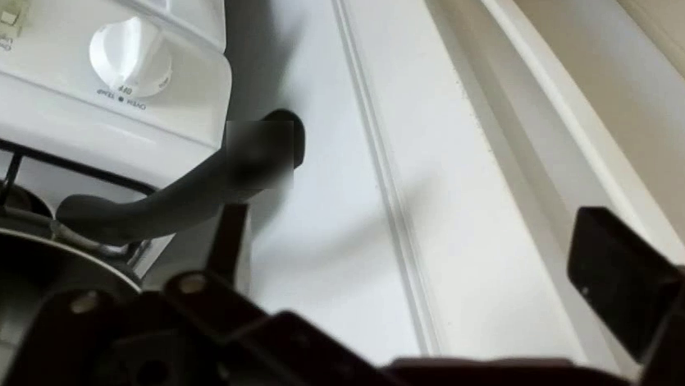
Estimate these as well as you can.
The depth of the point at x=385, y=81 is 469 mm.
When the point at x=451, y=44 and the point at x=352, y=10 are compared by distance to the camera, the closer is the point at x=451, y=44.
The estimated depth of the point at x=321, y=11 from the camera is 603 mm.
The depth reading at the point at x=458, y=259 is 360 mm.
